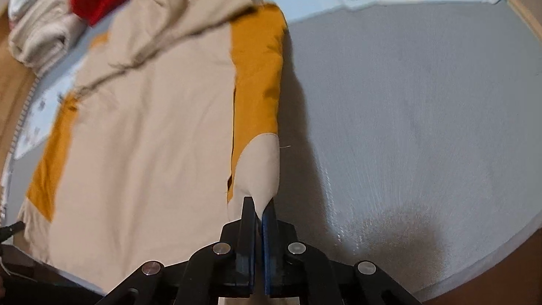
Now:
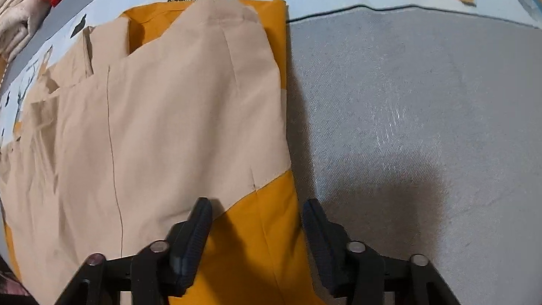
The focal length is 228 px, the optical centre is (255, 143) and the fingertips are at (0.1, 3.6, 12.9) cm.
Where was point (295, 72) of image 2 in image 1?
[296, 59]
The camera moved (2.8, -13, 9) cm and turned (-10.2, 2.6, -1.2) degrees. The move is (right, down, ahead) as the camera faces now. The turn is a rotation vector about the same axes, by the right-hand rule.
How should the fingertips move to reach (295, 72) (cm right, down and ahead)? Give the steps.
Same point in image 1: (296, 59)
Lens distortion: too large to triangulate
Depth ≈ 17.7 cm
Right of the camera ≈ 3.2 cm
Down from the camera ≈ -5.8 cm
From the fingertips = (right, down, depth) - fingertips = (3.2, -5.8, 17.7) - (0.1, 3.6, 12.9) = (3.1, -9.4, 4.8) cm
Would the fingertips close on that exact spot? no
